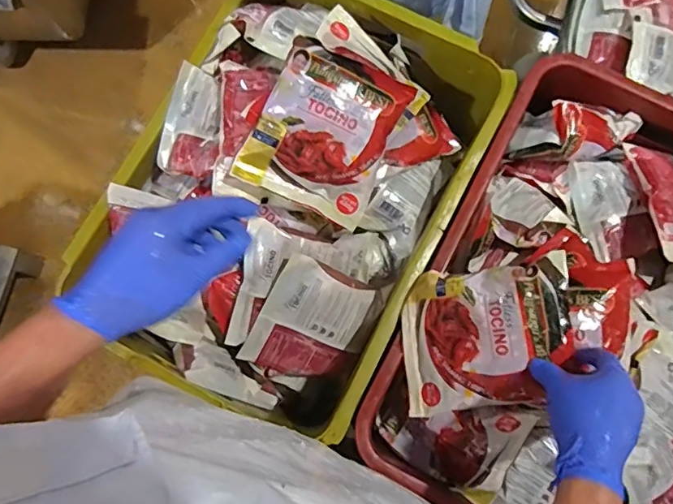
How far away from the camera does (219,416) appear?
366 mm

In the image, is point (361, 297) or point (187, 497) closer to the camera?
point (187, 497)

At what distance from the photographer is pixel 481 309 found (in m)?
0.515

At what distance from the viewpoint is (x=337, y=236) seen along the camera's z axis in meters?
0.641

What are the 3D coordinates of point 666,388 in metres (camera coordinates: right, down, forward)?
(0.326, 0.135, 0.530)

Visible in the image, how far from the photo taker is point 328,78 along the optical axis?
53.8 cm

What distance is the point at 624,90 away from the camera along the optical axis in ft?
2.072

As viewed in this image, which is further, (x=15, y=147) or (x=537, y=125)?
(x=15, y=147)

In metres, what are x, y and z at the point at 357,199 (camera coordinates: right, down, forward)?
(0.022, -0.056, 0.572)

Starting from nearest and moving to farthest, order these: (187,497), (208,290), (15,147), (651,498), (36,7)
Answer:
(187,497), (651,498), (208,290), (36,7), (15,147)

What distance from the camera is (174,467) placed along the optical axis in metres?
0.237

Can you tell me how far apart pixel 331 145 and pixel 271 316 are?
0.200m

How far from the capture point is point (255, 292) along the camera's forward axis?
23.32 inches

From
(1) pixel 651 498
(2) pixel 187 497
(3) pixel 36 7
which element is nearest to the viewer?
(2) pixel 187 497

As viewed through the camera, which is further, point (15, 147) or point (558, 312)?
point (15, 147)

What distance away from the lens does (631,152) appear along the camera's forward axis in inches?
25.16

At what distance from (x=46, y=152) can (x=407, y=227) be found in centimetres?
118.1

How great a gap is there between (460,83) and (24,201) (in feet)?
3.934

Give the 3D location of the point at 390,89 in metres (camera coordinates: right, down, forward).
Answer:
(0.055, -0.168, 0.555)

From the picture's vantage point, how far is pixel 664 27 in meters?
0.652

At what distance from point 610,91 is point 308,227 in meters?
0.392

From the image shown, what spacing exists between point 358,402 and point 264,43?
1.382 feet

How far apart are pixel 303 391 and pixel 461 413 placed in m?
0.253
